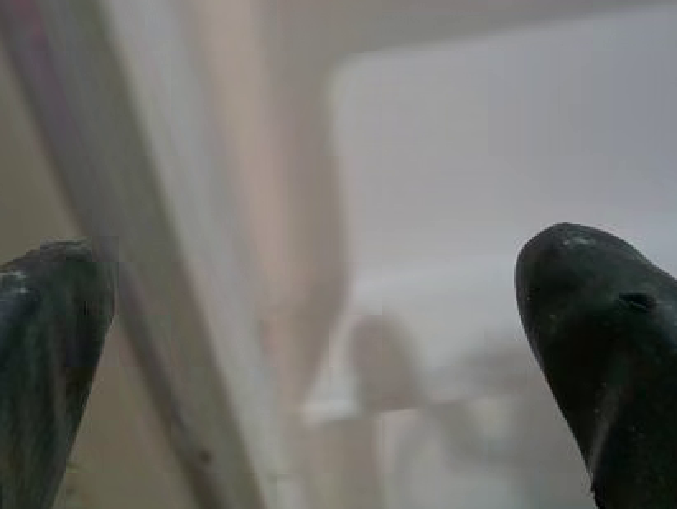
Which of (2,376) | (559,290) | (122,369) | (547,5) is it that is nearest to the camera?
(2,376)

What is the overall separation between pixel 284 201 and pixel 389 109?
5.7 centimetres

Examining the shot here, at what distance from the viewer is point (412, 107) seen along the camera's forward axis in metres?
0.27

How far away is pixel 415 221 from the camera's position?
304 mm

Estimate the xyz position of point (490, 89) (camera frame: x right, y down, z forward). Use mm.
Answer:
(60, -66, 272)

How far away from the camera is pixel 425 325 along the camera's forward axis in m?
0.30

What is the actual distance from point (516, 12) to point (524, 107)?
0.04m

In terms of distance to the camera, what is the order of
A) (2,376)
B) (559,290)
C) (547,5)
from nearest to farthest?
(2,376) → (559,290) → (547,5)

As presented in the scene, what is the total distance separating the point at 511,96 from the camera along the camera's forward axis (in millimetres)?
274

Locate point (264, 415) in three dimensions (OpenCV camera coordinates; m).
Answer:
(-0.029, 0.062, 0.261)

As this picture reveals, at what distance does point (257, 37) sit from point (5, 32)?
0.09 metres

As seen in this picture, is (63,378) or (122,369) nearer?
(63,378)

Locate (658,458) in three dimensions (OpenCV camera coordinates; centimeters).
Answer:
(3.3, 2.1, 7.4)

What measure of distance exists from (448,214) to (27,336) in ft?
0.82

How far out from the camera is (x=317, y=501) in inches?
12.20

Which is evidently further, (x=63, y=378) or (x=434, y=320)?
(x=434, y=320)

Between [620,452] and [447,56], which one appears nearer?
[620,452]

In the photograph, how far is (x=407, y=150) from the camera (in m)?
0.28

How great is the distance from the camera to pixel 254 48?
0.24 metres

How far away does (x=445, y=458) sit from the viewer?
0.42 meters

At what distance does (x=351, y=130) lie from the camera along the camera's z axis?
27.3cm

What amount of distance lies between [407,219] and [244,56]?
10.7 centimetres

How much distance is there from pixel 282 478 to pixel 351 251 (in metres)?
0.10
